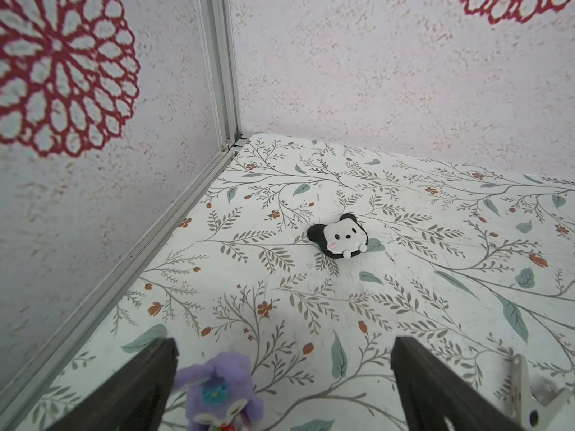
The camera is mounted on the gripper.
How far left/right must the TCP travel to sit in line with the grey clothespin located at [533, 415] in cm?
right: 16.2 centimeters
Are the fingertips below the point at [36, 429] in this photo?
no
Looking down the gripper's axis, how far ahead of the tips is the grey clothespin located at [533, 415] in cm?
about 2.4 centimeters
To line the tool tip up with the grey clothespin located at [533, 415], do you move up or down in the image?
down
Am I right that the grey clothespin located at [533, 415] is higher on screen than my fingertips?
no
